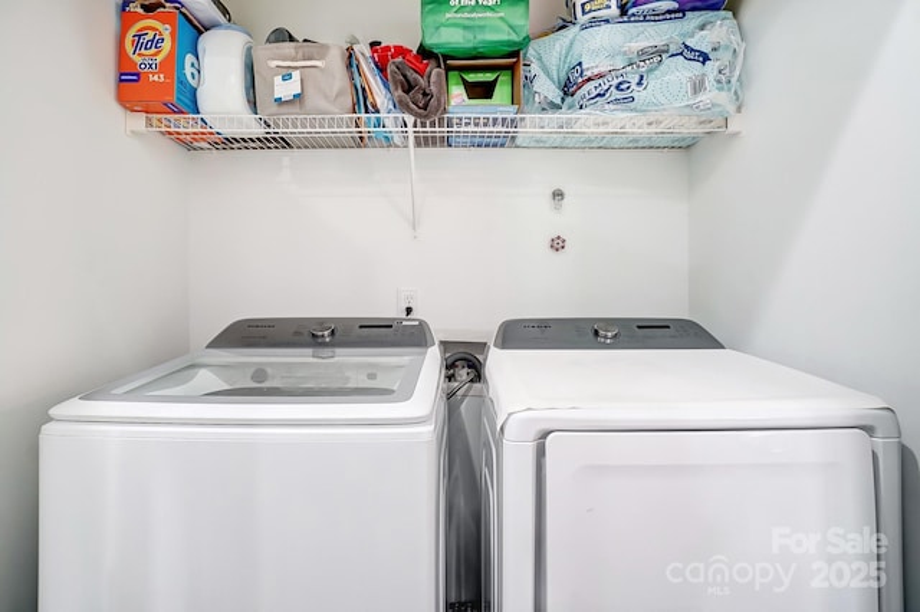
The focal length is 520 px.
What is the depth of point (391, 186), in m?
1.655
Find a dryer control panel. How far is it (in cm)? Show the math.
Position in the image: (604, 334)
Endpoints: (498, 334), (722, 345)
Size in the image = sqrt((722 - 498)**2 + (345 - 334)**2) = 224 px
True size ~ 59.0 cm
Depth = focal length * true size / size in the image = 520 * 59.0 / 224 = 137.0 cm
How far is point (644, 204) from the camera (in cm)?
166.4
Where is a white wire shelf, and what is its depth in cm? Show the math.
Position in the image: (430, 130)
Endpoints: (128, 130), (732, 130)
Size in the image = 732 - 128 = 604 px
True size ~ 166.3 cm
Depth = focal length * true size / size in the image = 520 * 166.3 / 604 = 143.2 cm
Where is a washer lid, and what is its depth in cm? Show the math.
Position in the image: (283, 377)
Endpoints: (51, 411), (442, 362)
Size in the image = sqrt((442 - 51)**2 + (411 - 362)**2) = 394 px
True size ~ 83.9 cm
Depth = focal length * true size / size in the image = 520 * 83.9 / 394 = 110.7 cm
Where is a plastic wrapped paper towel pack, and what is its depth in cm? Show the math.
Position in the image: (638, 65)
Endpoints: (523, 73), (742, 56)
Size in the image = sqrt((742 - 523)**2 + (73 - 56)**2) = 220 px
True size ~ 55.5 cm
Depth = focal length * true size / size in the image = 520 * 55.5 / 220 = 131.2 cm
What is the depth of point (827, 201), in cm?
110.3
